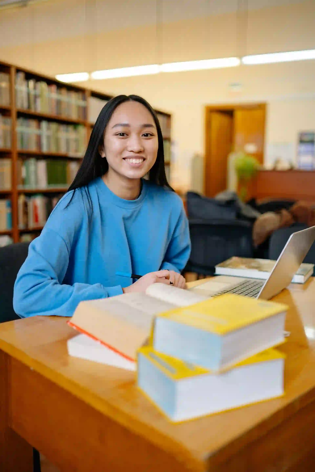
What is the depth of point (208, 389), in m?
0.583
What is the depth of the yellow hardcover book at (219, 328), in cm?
58.8
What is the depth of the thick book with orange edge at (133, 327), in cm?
70.9
